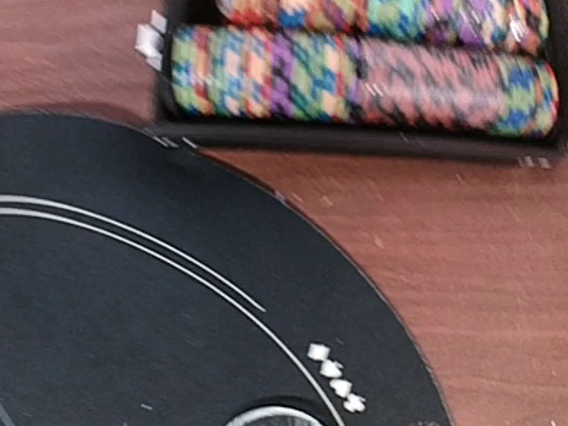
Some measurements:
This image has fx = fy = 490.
> quick q: the spot at pixel 354,361 under 100 millimeters from the cam? (yes/no)
No
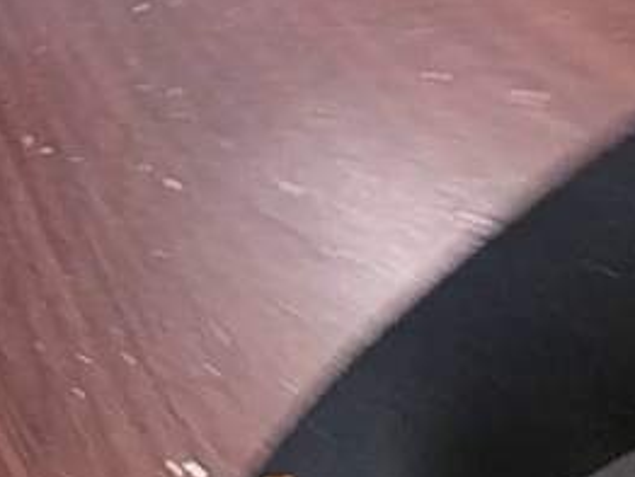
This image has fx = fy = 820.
> quick q: the spot at pixel 498,461 under 220 millimeters from the cam? (yes/no)
Yes
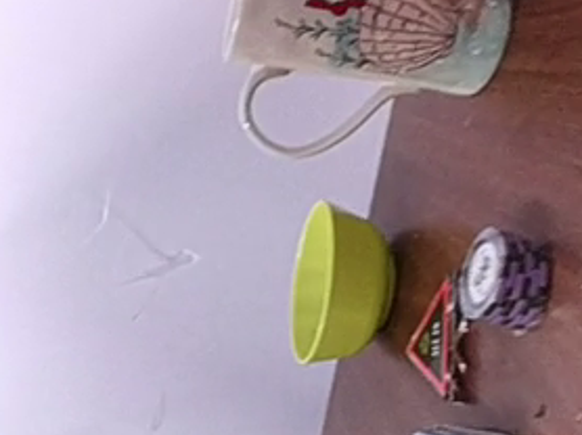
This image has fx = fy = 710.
> quick q: the spot at pixel 28,15 under 250 millimeters from the cam? (yes/no)
No
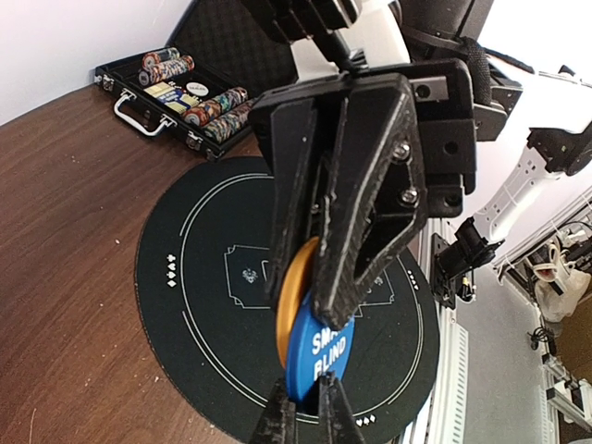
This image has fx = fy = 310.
> quick q: the spot at pixel 531,73 under 140 millimeters from the cam? (yes/no)
No
